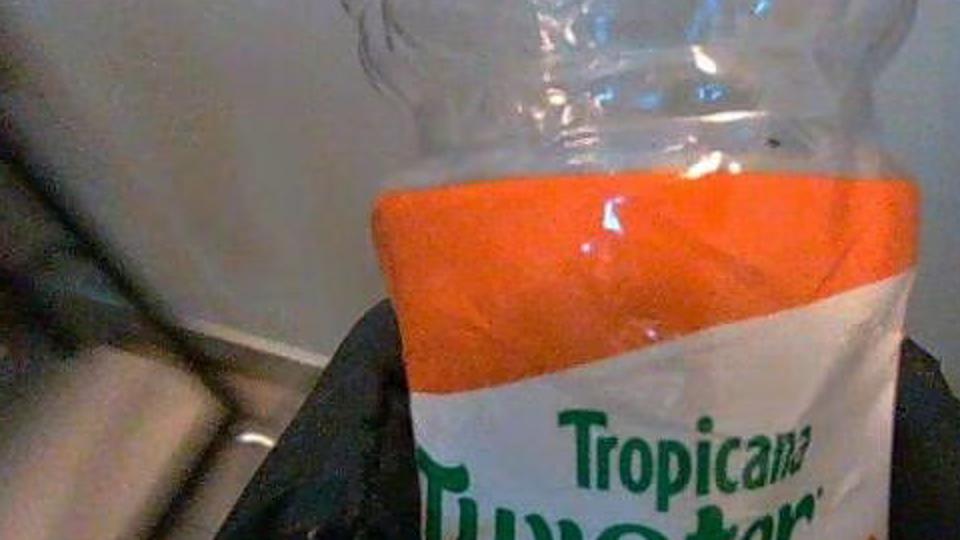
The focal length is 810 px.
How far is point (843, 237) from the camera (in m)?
0.061
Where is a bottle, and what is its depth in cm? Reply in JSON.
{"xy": [625, 241], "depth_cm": 5.8}
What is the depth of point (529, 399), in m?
0.060
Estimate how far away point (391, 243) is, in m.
0.067
